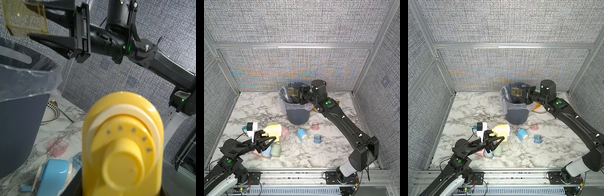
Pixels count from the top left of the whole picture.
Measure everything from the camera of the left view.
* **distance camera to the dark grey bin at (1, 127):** 23.1 cm
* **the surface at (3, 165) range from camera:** 28.1 cm
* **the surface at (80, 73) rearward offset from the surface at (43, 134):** 37.6 cm
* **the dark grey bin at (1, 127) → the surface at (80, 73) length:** 67.2 cm
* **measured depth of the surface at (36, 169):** 36.6 cm
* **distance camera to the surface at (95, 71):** 81.5 cm
